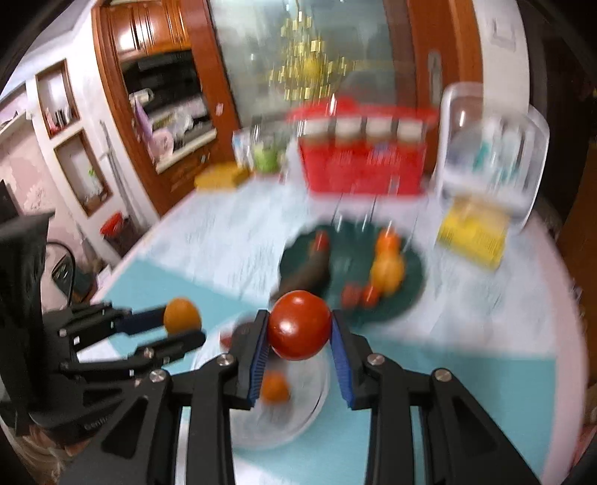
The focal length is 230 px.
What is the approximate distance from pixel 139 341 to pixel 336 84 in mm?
797

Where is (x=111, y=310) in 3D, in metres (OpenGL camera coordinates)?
(-0.153, -0.043, -0.134)

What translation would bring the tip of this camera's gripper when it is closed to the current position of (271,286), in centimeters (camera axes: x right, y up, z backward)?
(-4.8, -1.4, -25.3)

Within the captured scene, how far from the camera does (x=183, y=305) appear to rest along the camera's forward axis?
0.150 meters

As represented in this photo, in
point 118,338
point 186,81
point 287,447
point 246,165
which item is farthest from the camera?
point 186,81

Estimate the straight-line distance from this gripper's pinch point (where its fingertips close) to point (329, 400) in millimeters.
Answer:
180

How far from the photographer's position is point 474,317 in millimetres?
265

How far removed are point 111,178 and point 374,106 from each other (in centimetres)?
168.9

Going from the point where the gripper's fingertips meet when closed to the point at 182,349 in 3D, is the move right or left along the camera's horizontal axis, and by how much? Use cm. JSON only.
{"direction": "left", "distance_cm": 7.7}

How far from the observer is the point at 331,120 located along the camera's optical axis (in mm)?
421

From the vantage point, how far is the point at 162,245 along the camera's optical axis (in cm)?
54.2

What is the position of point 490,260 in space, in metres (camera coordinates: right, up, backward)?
(0.332, -0.007, -0.294)

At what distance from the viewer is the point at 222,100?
0.639 m

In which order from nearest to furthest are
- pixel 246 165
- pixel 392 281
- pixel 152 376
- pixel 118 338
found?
pixel 152 376 < pixel 392 281 < pixel 118 338 < pixel 246 165

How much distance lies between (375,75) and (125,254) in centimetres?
167.8

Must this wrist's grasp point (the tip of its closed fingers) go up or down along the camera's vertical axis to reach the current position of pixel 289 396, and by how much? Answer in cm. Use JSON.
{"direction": "down", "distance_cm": 13.0}

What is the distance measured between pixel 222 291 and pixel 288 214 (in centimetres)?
24.1

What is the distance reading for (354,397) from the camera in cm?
6.5

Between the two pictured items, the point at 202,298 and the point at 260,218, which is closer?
the point at 202,298

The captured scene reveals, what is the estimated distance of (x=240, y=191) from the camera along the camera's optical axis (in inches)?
26.27

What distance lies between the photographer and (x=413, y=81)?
41.8 centimetres

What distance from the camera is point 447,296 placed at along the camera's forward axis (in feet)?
0.995

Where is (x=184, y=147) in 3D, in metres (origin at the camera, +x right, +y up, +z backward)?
(-0.860, 0.818, -1.403)

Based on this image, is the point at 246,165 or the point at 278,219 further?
the point at 246,165

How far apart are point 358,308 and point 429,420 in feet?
0.869

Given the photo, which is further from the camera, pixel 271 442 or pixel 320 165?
pixel 320 165

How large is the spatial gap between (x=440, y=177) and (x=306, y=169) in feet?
1.031
